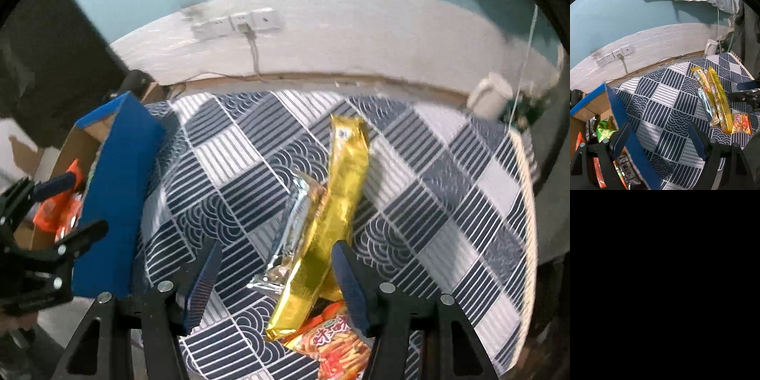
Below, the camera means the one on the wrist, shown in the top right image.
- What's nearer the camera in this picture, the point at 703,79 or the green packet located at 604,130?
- The green packet located at 604,130
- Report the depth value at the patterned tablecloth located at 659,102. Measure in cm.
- Around 28.0 centimeters
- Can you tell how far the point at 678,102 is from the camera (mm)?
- Around 288 millimeters
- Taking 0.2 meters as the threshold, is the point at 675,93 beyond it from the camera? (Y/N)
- Y
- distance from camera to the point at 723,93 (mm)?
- Around 231 millimeters
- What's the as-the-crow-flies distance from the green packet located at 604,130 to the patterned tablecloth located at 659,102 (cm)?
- Around 18.4 centimeters
